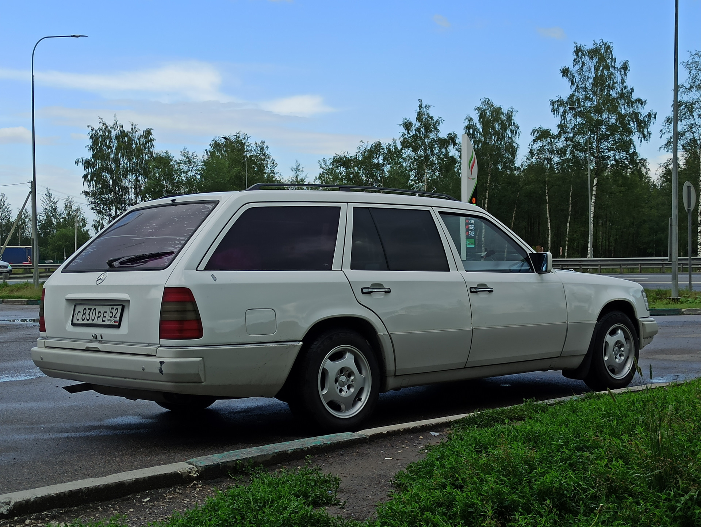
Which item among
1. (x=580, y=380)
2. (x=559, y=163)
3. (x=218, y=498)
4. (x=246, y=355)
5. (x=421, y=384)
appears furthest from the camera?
(x=559, y=163)

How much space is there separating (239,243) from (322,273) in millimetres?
625

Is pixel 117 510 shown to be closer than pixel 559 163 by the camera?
Yes

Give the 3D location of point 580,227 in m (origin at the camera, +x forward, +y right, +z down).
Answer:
(74.38, 23.00, -3.56)

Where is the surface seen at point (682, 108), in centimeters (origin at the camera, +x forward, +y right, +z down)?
(5041, 2249, -1050)

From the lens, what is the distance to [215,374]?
4621mm

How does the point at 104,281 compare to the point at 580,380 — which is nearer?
the point at 104,281

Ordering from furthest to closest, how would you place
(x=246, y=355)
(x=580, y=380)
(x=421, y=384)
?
(x=580, y=380), (x=421, y=384), (x=246, y=355)

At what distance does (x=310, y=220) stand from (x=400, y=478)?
2.26 metres

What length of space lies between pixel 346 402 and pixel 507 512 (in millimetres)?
2268

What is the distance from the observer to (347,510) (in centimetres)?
340

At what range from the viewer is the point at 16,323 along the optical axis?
15.6 meters

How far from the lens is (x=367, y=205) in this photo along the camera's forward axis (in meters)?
5.74

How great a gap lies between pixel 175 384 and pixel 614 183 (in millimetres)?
54651

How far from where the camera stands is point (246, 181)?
145 feet

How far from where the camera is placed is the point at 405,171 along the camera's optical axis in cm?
6153

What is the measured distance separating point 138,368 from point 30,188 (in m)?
30.1

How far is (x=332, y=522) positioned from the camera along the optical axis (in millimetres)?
3029

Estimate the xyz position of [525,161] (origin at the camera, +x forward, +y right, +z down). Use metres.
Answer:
(65.06, 15.30, -8.89)

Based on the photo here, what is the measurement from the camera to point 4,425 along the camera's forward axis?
5508 mm

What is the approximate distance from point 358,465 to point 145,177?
70599 millimetres

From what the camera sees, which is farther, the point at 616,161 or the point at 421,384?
the point at 616,161

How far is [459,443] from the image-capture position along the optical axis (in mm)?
4008
